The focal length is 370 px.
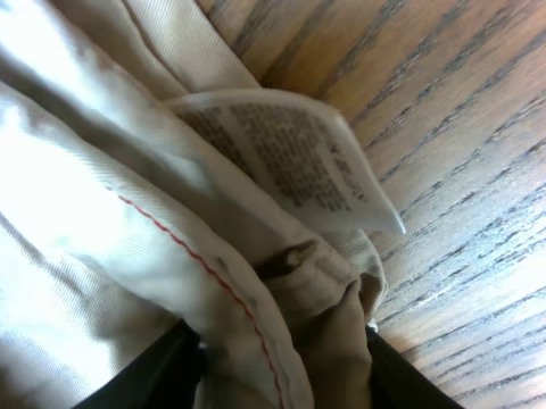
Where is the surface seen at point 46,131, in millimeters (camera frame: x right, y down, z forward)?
(-44, -14, 71)

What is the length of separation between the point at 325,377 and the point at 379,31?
0.234ft

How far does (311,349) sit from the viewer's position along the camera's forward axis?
84 millimetres

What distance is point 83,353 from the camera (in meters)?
0.101

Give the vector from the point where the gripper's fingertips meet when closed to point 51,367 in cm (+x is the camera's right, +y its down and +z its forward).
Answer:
(-6.5, 1.4, 1.2)

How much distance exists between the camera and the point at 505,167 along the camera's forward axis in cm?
7.5

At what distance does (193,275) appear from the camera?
0.078 m

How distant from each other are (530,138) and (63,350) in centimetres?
12.6

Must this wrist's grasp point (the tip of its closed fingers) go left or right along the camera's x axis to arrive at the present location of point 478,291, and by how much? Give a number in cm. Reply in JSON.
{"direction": "right", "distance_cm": 5.0}

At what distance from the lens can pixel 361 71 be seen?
7.2cm

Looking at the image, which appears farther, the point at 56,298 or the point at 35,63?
the point at 56,298

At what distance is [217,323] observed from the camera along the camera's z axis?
8.1 cm

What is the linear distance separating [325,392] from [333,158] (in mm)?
50

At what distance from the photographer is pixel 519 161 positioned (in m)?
0.075

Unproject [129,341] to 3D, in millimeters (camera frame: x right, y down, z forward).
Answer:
(-38, 36, 96)

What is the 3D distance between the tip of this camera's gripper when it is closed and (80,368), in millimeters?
58

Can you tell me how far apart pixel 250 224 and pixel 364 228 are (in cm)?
2.6

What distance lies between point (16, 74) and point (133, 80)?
0.077 ft

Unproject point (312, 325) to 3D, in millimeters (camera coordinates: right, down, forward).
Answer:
(9, 28, 84)

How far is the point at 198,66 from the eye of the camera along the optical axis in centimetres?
7.2

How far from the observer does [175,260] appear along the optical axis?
0.077 meters

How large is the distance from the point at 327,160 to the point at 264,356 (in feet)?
0.145
